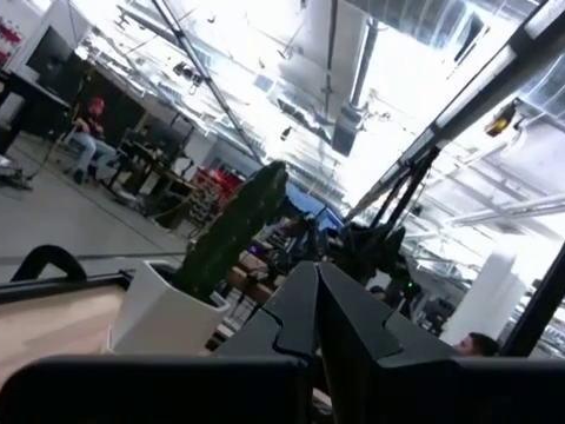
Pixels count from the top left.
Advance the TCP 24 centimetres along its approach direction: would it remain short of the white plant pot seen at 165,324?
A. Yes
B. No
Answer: A
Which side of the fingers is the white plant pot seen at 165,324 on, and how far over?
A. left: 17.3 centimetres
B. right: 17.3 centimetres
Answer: A
